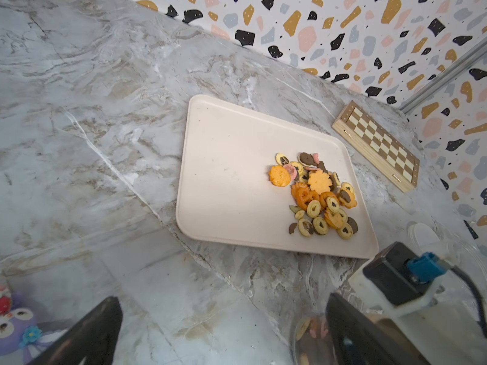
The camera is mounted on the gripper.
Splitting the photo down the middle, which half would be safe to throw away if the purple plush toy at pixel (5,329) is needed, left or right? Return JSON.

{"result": "right"}

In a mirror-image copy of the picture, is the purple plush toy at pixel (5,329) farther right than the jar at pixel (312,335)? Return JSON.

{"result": "yes"}

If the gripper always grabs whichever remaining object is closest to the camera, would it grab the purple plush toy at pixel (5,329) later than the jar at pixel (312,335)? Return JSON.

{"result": "no"}

